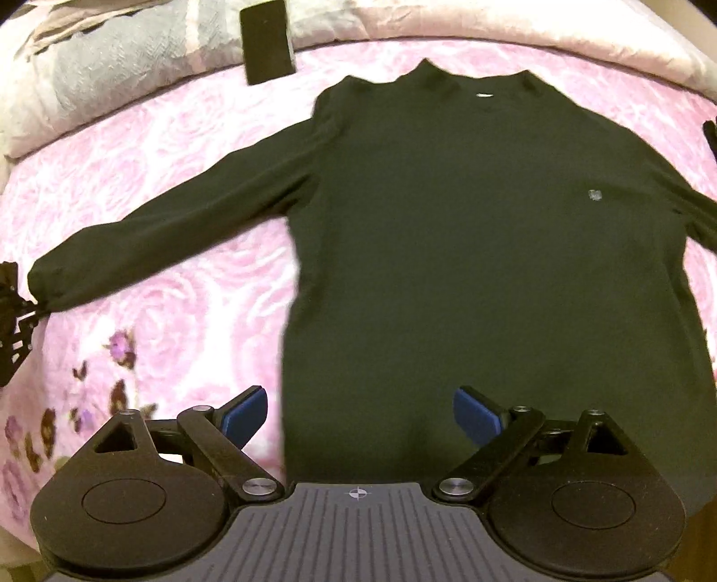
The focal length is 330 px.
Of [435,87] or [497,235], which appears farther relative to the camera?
[435,87]

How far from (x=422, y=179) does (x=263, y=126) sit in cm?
20.5

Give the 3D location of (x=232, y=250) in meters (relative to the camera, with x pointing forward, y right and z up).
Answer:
(0.294, -0.104, 0.055)

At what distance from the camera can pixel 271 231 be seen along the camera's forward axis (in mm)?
296

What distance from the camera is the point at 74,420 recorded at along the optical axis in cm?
25.5

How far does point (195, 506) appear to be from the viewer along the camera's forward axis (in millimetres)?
50

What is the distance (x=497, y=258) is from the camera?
0.264m

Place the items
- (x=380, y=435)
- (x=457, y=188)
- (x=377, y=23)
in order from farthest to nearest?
(x=377, y=23) > (x=457, y=188) > (x=380, y=435)

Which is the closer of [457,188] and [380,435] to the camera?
[380,435]

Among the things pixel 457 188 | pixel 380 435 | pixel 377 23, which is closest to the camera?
pixel 380 435

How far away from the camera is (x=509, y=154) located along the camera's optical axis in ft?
0.969

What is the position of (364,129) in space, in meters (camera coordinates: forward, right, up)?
(0.319, 0.020, 0.191)

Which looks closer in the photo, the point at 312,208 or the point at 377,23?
the point at 312,208

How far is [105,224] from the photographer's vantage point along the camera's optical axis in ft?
1.024

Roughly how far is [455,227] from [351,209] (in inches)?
3.69

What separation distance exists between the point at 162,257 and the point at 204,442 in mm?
280

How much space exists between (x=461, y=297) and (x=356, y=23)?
0.460m

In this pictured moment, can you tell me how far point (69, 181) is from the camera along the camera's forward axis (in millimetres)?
362

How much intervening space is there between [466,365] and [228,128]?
37.8 cm

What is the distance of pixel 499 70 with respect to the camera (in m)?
0.365

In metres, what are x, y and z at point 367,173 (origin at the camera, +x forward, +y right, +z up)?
(0.300, 0.021, 0.130)

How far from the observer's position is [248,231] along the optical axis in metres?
0.298

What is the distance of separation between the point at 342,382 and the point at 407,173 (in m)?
0.200
